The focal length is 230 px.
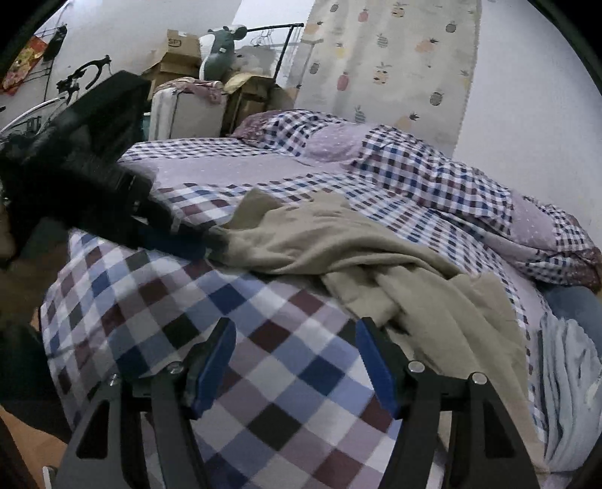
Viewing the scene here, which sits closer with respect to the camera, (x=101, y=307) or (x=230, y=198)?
(x=101, y=307)

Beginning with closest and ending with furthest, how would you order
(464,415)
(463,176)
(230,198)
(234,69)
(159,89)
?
(464,415) < (230,198) < (463,176) < (159,89) < (234,69)

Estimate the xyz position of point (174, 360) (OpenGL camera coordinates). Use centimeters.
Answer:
(-8.1, -6.5, -13.1)

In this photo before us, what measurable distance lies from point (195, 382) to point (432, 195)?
2.754 feet

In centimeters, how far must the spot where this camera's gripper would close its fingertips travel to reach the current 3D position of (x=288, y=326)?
4.9

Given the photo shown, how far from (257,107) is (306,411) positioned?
5.226 ft

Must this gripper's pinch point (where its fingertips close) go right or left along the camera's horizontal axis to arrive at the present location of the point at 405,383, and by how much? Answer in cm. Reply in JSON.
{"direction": "right", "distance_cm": 3.7}

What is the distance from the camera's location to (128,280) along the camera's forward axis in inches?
6.75

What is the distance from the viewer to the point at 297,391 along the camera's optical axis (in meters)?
0.135

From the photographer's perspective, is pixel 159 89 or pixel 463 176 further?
pixel 159 89

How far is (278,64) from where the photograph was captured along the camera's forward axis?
110.2 centimetres

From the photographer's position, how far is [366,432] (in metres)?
0.116

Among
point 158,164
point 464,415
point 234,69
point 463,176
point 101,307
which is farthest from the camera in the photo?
point 234,69

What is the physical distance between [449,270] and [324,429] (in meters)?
0.185

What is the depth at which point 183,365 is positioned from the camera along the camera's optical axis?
0.236ft

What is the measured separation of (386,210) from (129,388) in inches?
24.01

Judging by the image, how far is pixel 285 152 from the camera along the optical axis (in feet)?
2.856

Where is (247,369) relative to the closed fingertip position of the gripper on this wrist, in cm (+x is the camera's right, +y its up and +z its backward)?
(-3.3, -3.4, -1.1)

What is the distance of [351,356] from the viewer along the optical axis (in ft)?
0.540

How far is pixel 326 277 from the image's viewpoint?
0.218 meters

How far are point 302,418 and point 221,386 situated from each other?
54mm

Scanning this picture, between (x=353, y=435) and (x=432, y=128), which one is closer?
(x=353, y=435)

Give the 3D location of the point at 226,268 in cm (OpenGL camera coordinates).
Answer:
(-6.5, -0.6, -21.3)

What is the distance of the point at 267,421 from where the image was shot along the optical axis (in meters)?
0.114

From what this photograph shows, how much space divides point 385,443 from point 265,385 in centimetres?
9.2

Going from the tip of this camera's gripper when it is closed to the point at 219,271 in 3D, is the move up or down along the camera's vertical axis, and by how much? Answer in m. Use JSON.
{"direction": "up", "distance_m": 0.028}

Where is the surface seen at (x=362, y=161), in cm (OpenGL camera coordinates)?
(24.1, 36.5, -76.1)
